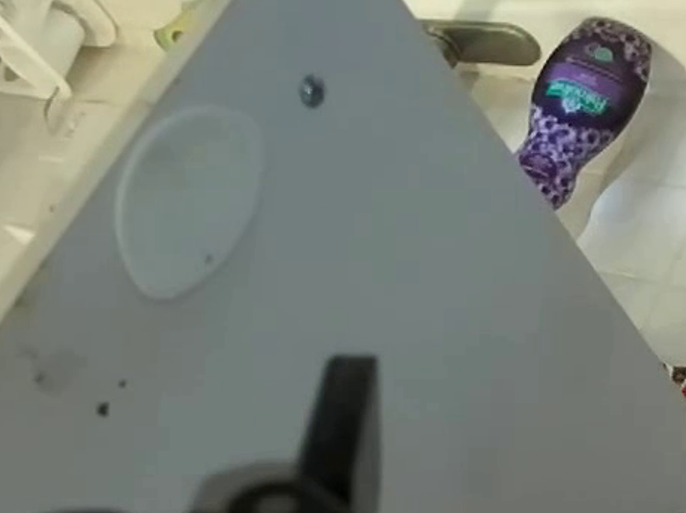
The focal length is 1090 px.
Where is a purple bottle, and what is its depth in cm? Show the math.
Pixel: (590, 88)
Edges: (540, 75), (617, 135)
Size in pixels = √((617 − 540)² + (135 − 75)²) = 98 px
Real size ≈ 9.7 cm
Depth = focal length × real size / size in pixels = 1090 × 9.7 / 98 = 107.9 cm
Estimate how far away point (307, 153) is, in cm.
31.0
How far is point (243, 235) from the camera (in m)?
0.297
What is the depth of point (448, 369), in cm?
37.3
